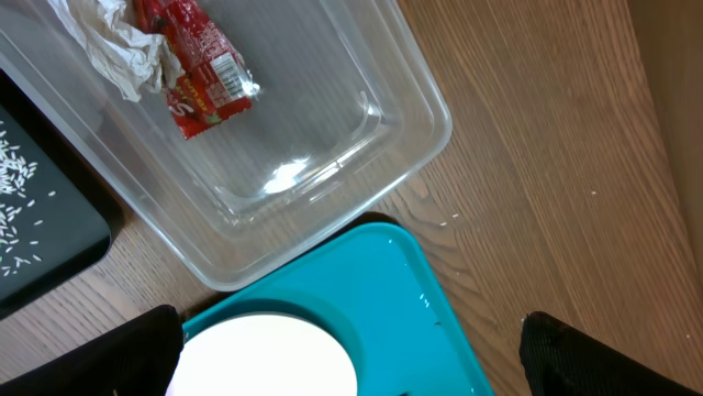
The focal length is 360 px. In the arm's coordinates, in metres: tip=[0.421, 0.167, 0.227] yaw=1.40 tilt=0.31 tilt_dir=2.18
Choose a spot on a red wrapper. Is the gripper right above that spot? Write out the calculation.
Red wrapper: at (215, 88)
Where the gripper would land: (294, 175)
Gap right in the picture ≈ -0.058 m
Gap up in the picture ≈ 0.071 m
Picture right, in the arm's axes = (cos(yaw), sin(yaw)) = (cos(1.40), sin(1.40)) = (0.170, 0.985)
Picture up, in the arm's axes = (-sin(yaw), cos(yaw)) = (-0.985, 0.170)
Move = gap right · picture right + gap up · picture up = -0.058 · (0.170, 0.985) + 0.071 · (-0.985, 0.170) = (-0.080, -0.045) m
New position = tip + move = (0.421, 0.167) + (-0.080, -0.045) = (0.341, 0.122) m
Length of the move = √((-0.080)² + (-0.045)²) = 0.092 m
Lined up (within 0.02 m)? 0.092 ≥ 0.02, so no
